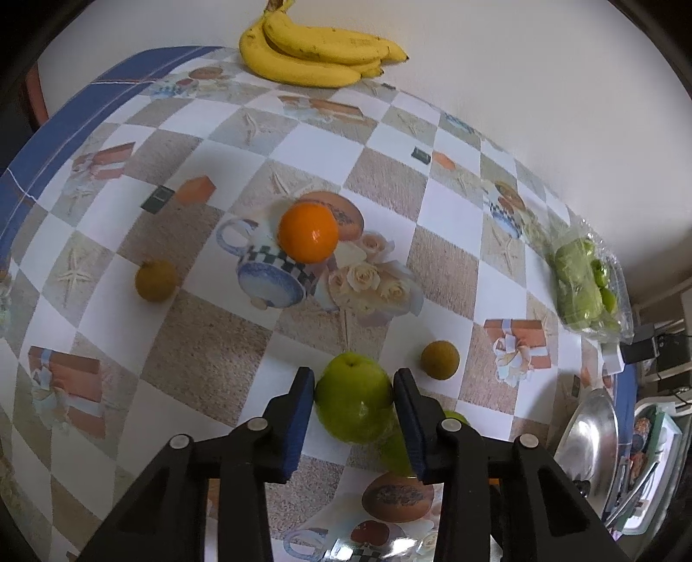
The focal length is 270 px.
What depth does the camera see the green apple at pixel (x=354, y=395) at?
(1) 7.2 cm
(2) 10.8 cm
(2) 10.8 cm
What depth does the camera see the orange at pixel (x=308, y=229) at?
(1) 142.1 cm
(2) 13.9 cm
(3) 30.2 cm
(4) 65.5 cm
(2) 13.9 cm
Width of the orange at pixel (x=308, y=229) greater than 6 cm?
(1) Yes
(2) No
(2) No
